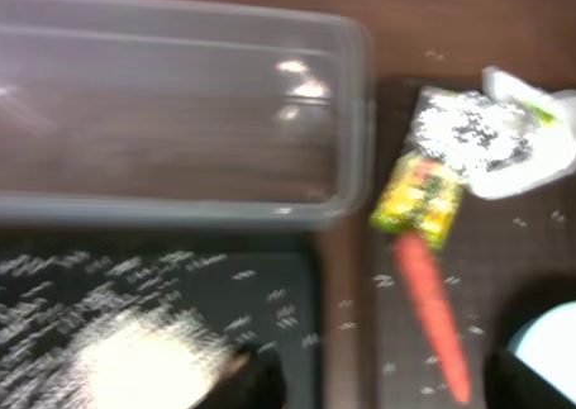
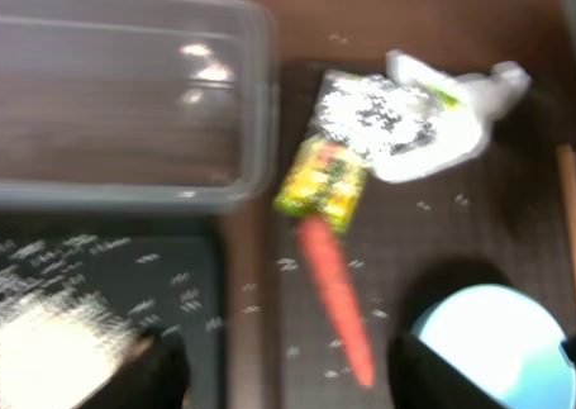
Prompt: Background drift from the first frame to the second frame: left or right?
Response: Left

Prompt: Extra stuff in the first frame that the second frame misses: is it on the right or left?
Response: Left

